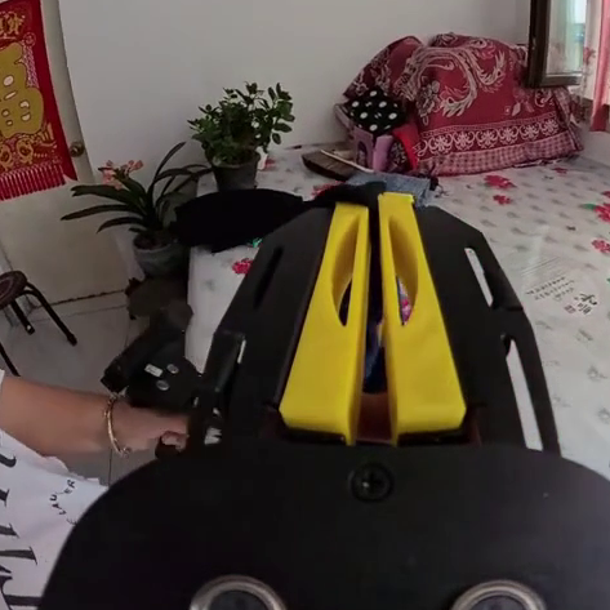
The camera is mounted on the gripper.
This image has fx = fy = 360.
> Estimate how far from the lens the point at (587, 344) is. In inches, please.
Roughly 34.7in
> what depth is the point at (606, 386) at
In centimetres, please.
Roughly 77.1cm
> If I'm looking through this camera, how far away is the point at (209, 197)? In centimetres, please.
Roughly 142.3cm
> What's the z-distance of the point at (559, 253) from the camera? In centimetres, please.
Roughly 120.0cm
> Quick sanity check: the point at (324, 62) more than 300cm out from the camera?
No
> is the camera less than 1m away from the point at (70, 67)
No
